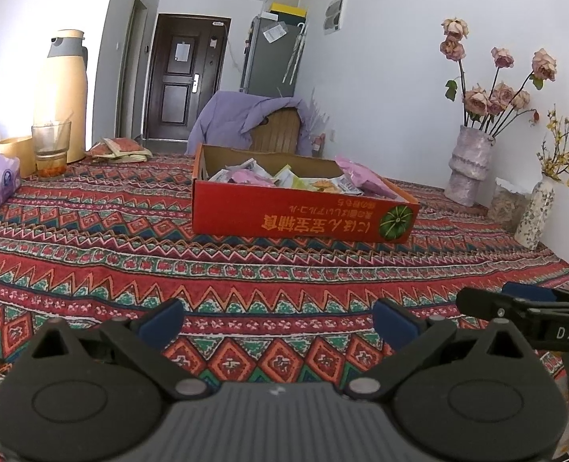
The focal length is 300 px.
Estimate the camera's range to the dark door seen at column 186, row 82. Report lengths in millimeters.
4139 mm

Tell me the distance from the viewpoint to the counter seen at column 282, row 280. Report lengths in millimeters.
310 mm

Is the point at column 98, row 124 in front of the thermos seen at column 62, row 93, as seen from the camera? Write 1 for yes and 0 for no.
0

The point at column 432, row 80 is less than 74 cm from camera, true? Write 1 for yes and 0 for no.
0

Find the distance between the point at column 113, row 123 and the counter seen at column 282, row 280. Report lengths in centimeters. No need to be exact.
350 cm

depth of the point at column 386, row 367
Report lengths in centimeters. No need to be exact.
7 cm

